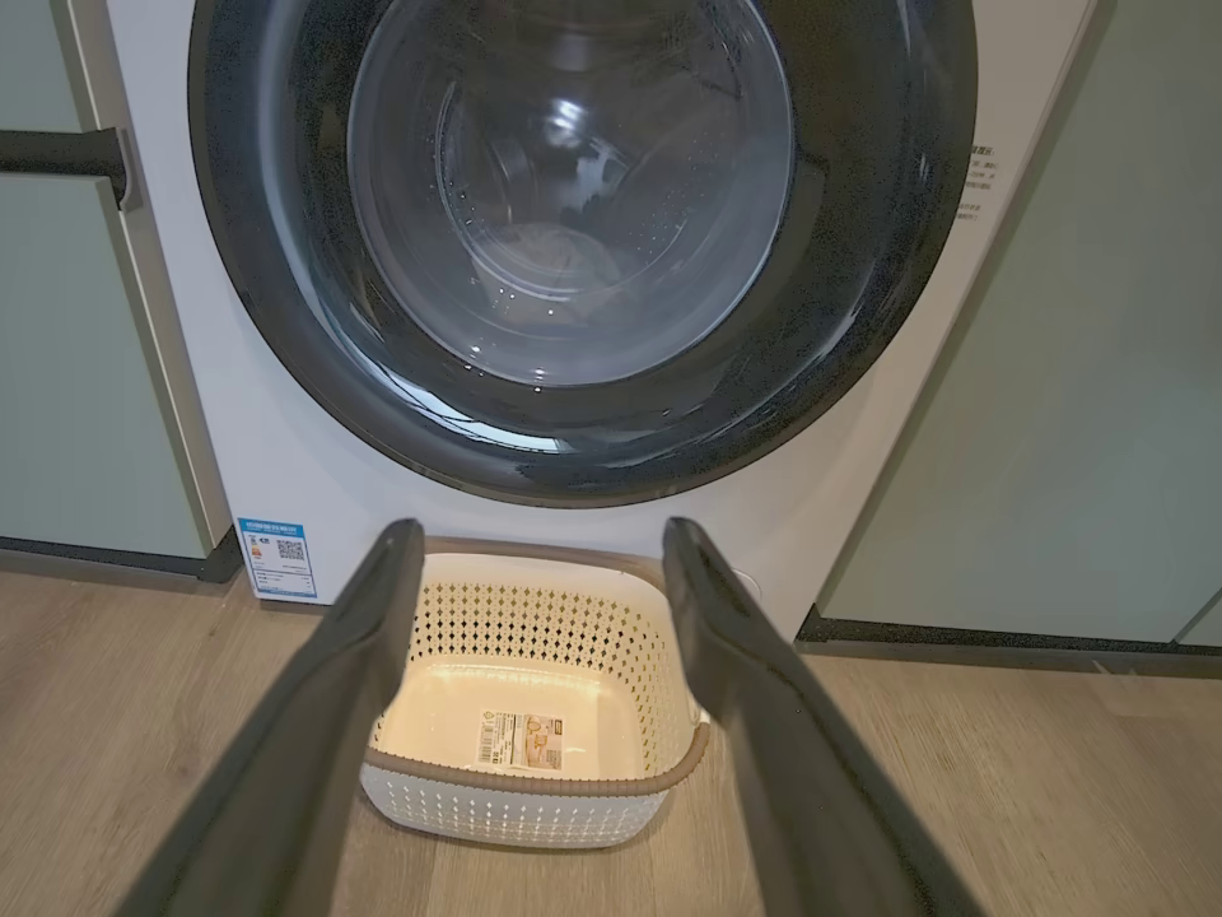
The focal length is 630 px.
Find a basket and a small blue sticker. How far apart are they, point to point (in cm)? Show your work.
Basket: pixel (539, 734), depth ≈ 58.8 cm
Small blue sticker: pixel (273, 539), depth ≈ 61.4 cm
Difference across the image ≈ 31.8 cm
Depth difference = 61.4 − 58.8 = 2.6 cm
Straight-line distance = √(difference across the image² + depth difference²) = √(31.8² + 2.6²) = 31.9 cm
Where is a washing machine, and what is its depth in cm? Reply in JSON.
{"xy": [578, 233], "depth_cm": 44.8}
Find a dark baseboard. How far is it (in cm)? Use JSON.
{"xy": [210, 568], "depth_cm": 69.4}
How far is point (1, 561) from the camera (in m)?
0.736
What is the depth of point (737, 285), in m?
0.429
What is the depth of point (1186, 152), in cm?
36.9
